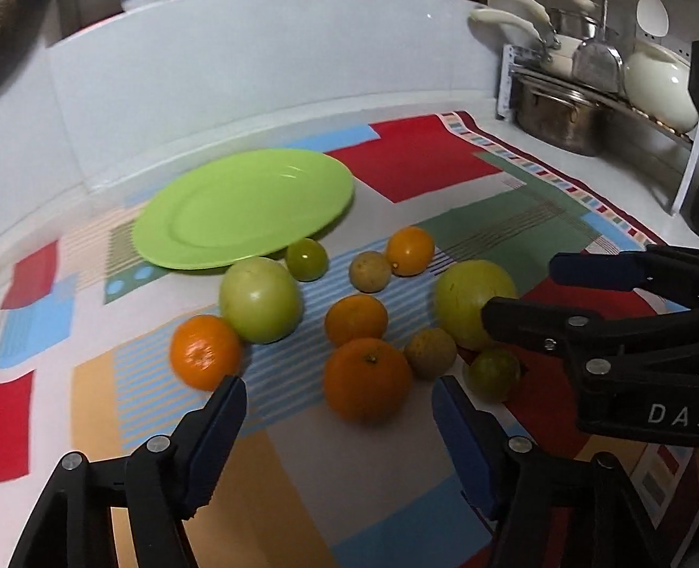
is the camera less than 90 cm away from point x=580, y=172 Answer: yes
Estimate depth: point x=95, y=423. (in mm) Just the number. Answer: 141
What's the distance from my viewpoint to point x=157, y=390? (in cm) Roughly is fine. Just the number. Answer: 16
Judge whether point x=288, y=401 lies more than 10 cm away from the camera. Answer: yes
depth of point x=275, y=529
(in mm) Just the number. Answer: 111
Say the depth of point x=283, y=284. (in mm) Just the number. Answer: 175
